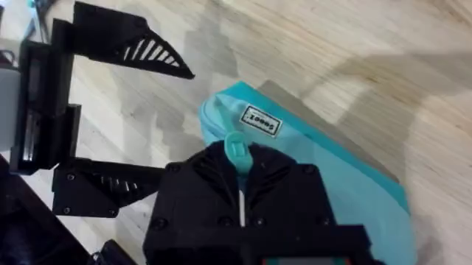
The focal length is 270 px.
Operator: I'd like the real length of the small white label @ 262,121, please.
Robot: 3.4cm
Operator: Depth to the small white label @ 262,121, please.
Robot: 22.6cm
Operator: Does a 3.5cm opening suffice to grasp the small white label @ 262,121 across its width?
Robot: yes
